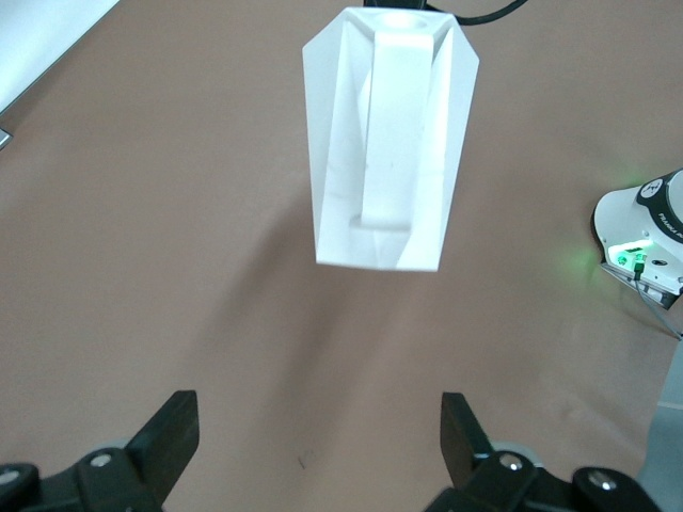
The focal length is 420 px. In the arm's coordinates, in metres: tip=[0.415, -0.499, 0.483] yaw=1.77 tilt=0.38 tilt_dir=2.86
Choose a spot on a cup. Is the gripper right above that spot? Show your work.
Cup: pixel (388, 140)
Going straight down, the gripper lands at: (283, 378)
Gap right in the image ≈ 0.046 m
Gap up in the image ≈ 0.147 m
Image right, in the arm's axes = (cos(yaw), sin(yaw)) = (cos(1.77), sin(1.77)) = (-0.198, 0.980)
Image up, in the arm's axes = (-sin(yaw), cos(yaw)) = (-0.980, -0.198)
Move = gap right × image right + gap up × image up = 0.046 × (-0.198, 0.980) + 0.147 × (-0.980, -0.198) = (-0.153, 0.016) m
New position = tip + move = (0.415, -0.499) + (-0.153, 0.016) = (0.262, -0.483) m
Length of the move = √((-0.153)² + 0.016²) = 0.154 m
Lined up (within 0.02 m)? 0.154 ≥ 0.02, so no
